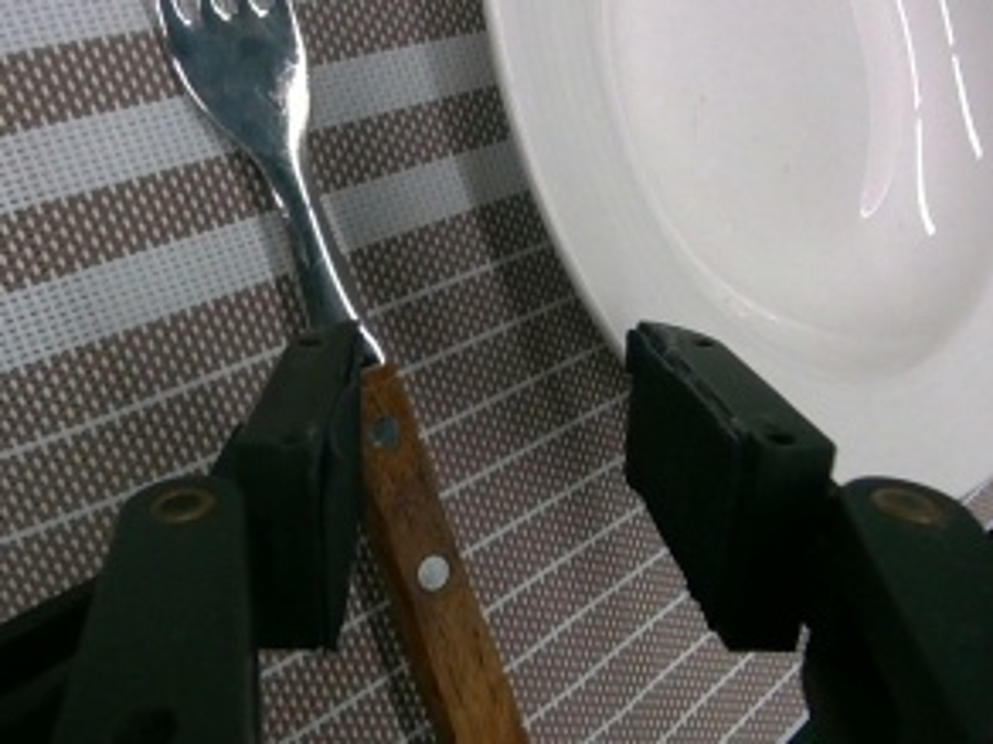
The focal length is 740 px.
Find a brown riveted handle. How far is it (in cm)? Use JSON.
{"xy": [443, 630], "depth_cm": 13.1}
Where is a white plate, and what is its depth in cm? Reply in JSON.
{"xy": [814, 103], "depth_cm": 18.8}
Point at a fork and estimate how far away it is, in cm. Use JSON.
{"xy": [232, 39], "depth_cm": 12.4}
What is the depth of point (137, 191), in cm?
11.8
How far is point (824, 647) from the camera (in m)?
0.070
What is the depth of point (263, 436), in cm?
7.1
